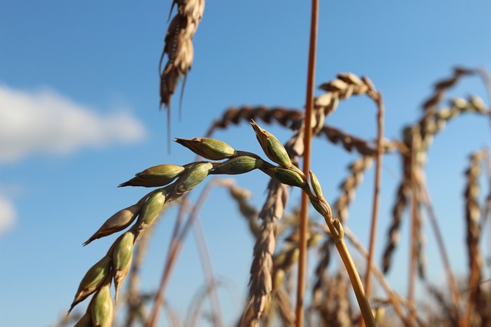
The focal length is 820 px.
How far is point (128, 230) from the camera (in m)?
0.19
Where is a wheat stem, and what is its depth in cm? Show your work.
Position in the image: (377, 190)
Opposite edges: (367, 297), (381, 95)
Size in pixels = √((381 - 367)² + (297 - 95)²) = 202 px
Actual size ≈ 8.1 cm
Depth = focal length × actual size / size in pixels = 820 × 8.1 / 202 = 32.9 cm
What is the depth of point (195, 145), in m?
0.19
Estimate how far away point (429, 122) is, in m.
0.49
